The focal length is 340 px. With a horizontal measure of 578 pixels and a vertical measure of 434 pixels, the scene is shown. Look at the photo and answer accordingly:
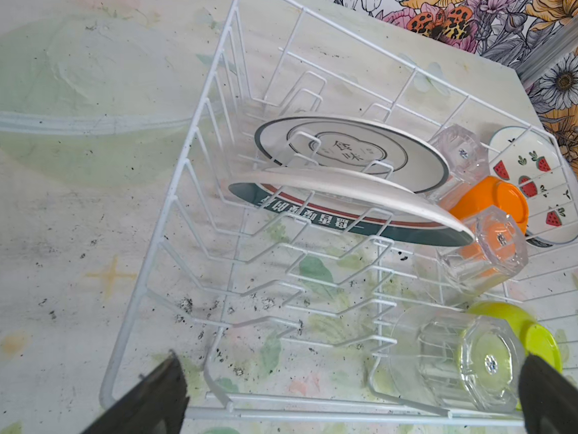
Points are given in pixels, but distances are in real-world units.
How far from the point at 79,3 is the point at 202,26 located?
0.396ft

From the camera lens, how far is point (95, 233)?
0.31m

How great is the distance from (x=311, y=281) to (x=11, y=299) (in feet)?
0.73

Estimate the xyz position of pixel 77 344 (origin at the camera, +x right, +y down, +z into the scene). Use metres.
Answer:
(-0.143, 0.082, 0.283)

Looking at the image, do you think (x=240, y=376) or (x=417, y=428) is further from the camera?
(x=417, y=428)

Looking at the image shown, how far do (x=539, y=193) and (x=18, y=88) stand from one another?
0.68 meters

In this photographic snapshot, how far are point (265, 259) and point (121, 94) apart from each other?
0.21m

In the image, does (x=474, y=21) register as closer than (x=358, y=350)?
No

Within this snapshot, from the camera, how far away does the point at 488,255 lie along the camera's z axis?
1.022ft

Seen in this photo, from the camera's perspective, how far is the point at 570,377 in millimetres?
415

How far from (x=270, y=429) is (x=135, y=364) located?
0.11m

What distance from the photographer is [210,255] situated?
333 mm

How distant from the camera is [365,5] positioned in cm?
58.9

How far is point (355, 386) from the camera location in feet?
1.07

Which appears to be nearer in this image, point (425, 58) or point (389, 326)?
point (389, 326)

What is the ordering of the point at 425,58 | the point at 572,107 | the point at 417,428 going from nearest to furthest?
the point at 417,428, the point at 425,58, the point at 572,107

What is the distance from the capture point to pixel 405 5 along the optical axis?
59.0 cm

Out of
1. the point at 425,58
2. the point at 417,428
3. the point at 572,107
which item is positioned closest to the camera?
the point at 417,428

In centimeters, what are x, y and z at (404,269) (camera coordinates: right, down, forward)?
(14.0, 5.7, 39.5)

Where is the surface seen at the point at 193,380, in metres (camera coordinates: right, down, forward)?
(-0.069, 0.116, 0.294)

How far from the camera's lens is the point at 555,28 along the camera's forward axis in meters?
0.65

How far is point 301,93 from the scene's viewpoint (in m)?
0.45

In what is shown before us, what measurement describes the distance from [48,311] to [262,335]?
0.15 meters
